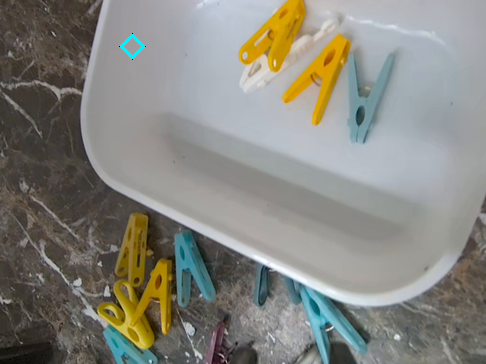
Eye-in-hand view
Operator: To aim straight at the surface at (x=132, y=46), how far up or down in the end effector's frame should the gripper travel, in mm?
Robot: 66 up
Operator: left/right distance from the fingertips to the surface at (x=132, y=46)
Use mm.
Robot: 116 to the left
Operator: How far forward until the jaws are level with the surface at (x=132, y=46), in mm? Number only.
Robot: 182
